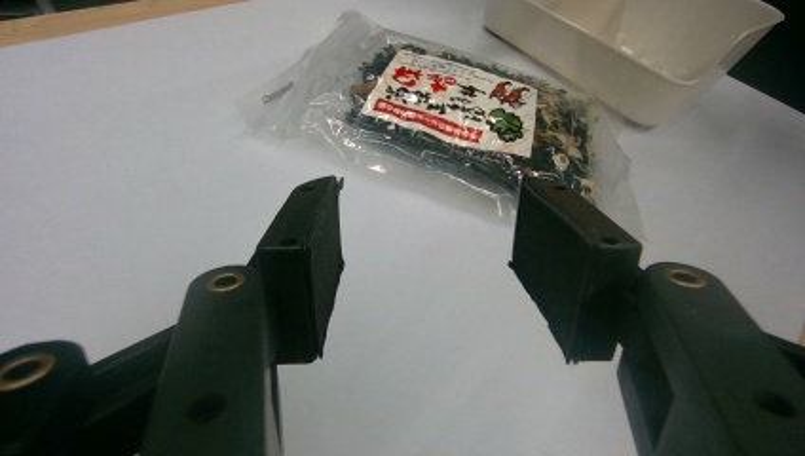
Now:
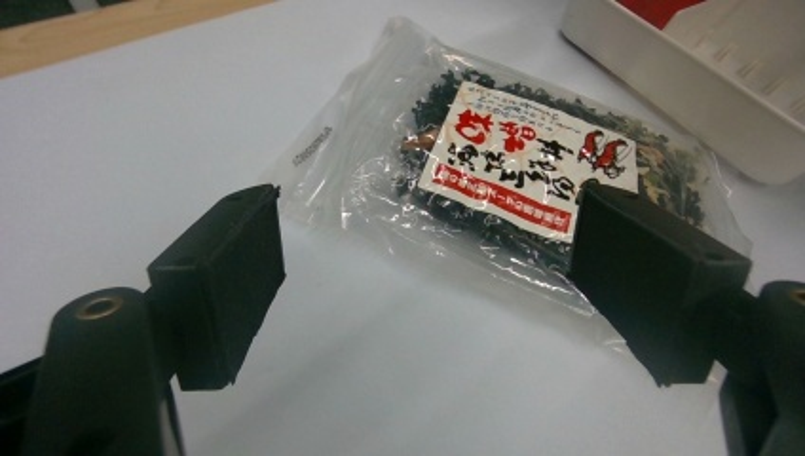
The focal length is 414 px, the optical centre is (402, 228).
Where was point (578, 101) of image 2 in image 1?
[494, 65]
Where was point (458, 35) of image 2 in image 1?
[400, 26]
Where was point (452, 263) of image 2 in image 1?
[391, 168]
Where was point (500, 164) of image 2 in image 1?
[427, 99]
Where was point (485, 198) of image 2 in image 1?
[414, 120]
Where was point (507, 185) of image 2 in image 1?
[432, 112]
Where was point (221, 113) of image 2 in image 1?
[203, 71]
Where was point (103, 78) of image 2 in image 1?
[106, 46]
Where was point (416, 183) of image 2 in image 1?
[360, 110]
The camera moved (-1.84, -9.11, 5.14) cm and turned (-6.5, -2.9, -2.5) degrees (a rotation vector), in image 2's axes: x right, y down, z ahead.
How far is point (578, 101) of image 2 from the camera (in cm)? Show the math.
Match in image 1: (494, 65)
Lens distortion: small
Without the rotation = (494, 65) rotated by (6.5, 2.9, 2.5) degrees = (530, 10)
Parallax in y = 10 - 101 = -91 px
Pixels from centre = 10 - 228 = -218 px
Depth = (focal length × move down - pixels from centre × move ahead) / parallax = (414 × (-9.11) - (-218) × 5.14) / (-91) = (-3771.54 - (-1120.52)) / (-91) = -2651.02 / (-91) = 29.1 cm
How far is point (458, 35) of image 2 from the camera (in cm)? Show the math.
Match in image 1: (400, 26)
Lens distortion: small
Without the rotation = (400, 26) rotated by (6.5, 2.9, 2.5) degrees = (432, -36)
Parallax in y = -36 - 35 = -71 px
Pixels from centre = -36 - 228 = -264 px
Depth = (focal length × move down - pixels from centre × move ahead) / parallax = (414 × (-9.11) - (-264) × 5.14) / (-71) = (-3771.54 - (-1356.96)) / (-71) = -2414.58 / (-71) = 34.0 cm
